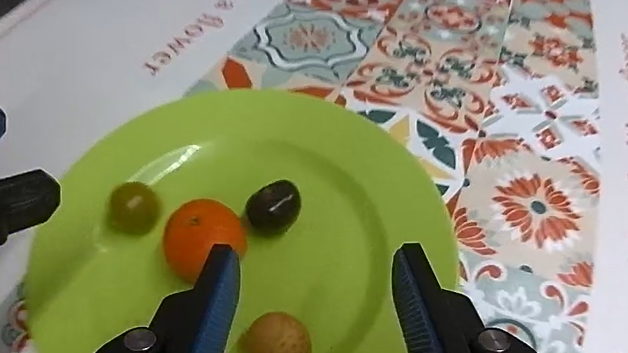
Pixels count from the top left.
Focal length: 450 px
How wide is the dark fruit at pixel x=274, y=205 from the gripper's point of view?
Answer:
~2.9 cm
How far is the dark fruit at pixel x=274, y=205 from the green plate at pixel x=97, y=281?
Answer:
~10.2 cm
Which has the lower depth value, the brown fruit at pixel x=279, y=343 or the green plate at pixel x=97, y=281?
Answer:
the brown fruit
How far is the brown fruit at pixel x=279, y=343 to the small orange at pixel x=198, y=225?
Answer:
~6.5 cm
